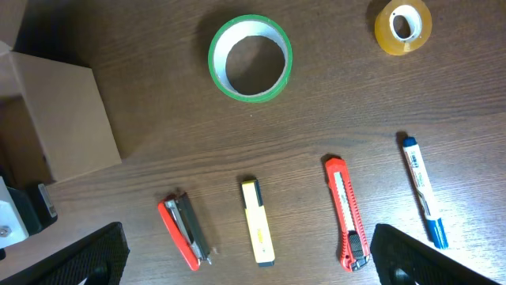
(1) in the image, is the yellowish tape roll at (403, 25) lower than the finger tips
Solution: No.
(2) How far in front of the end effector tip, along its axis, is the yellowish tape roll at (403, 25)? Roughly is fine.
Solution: 10 inches from the fingertips.
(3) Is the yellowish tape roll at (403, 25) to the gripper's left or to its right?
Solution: Right, judging by the image.
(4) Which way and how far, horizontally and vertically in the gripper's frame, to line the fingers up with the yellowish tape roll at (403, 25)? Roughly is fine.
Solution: It's 7 inches to the right and 3 inches up.
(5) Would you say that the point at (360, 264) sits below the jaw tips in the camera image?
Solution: Yes.
